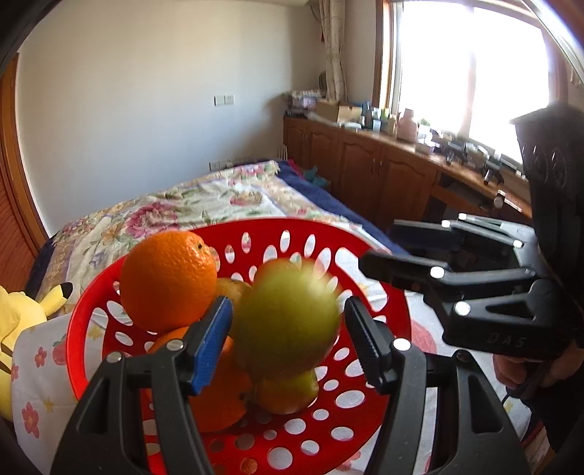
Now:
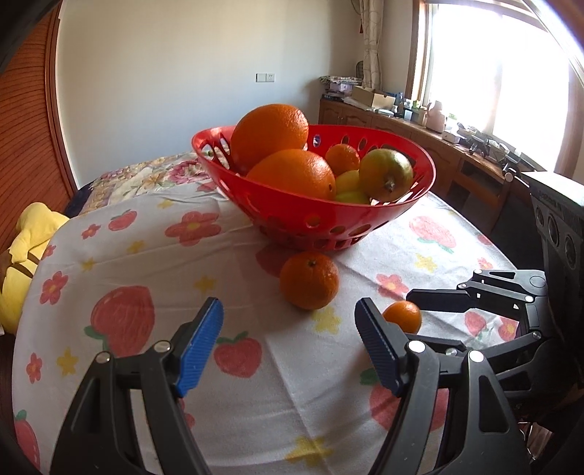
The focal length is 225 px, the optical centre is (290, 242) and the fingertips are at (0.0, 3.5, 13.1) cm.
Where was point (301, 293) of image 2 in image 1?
out of view
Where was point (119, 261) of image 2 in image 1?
[70, 410]
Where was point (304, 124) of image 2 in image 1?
[208, 262]
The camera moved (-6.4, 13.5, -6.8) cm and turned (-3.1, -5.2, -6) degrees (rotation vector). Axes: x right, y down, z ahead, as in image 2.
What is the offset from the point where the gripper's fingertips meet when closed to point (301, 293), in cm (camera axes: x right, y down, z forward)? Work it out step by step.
Match in image 1: out of view, so can't triangulate
Estimated depth: about 15.7 cm
Right of the camera = (x - centre x) * depth / focal length = (301 - 290) * 15.7 / 225 = 0.8 cm
Down from the camera = (y - centre y) * depth / focal length = (293 - 242) * 15.7 / 225 = 3.6 cm
From the fingertips = (right, down, depth) - fingertips = (0.8, 3.6, 15.7) - (0.0, 3.5, 13.1) = (0.8, 0.1, 2.6) cm
Between the fingers? no
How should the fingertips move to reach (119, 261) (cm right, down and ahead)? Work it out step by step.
Match in image 1: (70, 410)
Lens distortion: too large to triangulate
Estimated depth: about 19.7 cm
Right of the camera: about -19.0 cm
Down from the camera: about 2.1 cm
From the fingertips = (right, down, depth) - fingertips = (-19.0, 2.1, 19.7) - (0.0, 3.5, 13.1) = (-19.0, -1.4, 6.6) cm
Between the fingers? no
